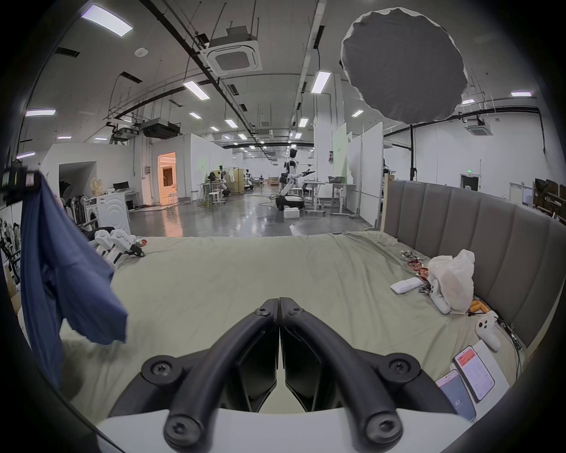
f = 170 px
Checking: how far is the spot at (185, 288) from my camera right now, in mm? The depth is 482 millimeters.
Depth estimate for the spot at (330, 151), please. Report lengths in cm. It's roughly 534.9 centimeters from the lens.
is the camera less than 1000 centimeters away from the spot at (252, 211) yes
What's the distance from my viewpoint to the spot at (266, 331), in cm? 7.5 centimeters or so.
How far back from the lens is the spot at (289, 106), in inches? Its depth is about 240.3 inches.
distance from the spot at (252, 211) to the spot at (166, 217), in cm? About 254.5 centimeters apart.
